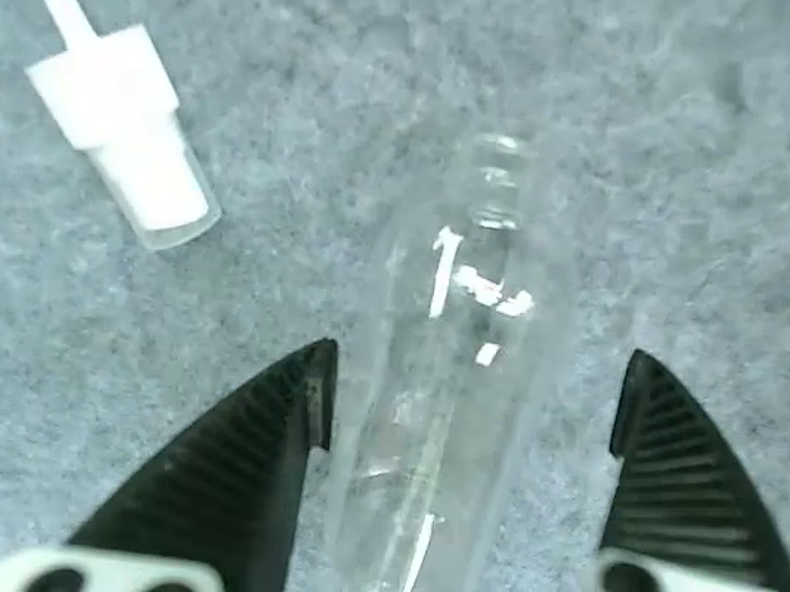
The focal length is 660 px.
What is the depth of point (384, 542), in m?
0.19
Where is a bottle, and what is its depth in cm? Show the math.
Pixel: (458, 349)
Opposite edges: (353, 341), (536, 400)
Size in the image = √((536 − 353)² + (400 − 341)²) = 192 px
Actual size ≈ 5.0 cm
Depth = focal length × actual size ÷ size in the image = 660 × 5.0 ÷ 192 = 17.2 cm
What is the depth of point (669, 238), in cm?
15.0
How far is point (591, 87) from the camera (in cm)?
13.6
